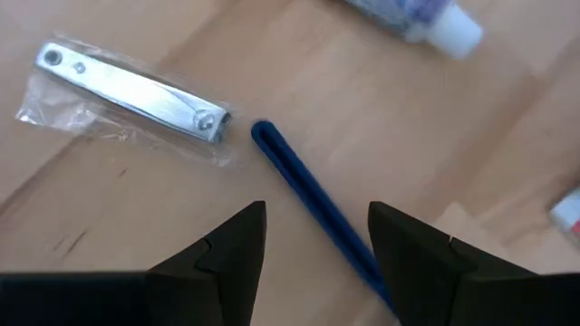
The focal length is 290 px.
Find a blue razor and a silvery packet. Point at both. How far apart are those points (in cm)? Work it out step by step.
Blue razor: at (312, 208), depth ≈ 12.3 cm
Silvery packet: at (131, 93), depth ≈ 11.4 cm
Difference across the image ≈ 8.5 cm
Depth difference = 12.3 - 11.4 = 0.9 cm
Distance = √(difference across the image² + depth difference²) = √(8.5² + 0.9²) = 8.5 cm
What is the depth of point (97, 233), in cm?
11.8
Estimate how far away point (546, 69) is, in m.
0.148
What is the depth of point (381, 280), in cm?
12.7
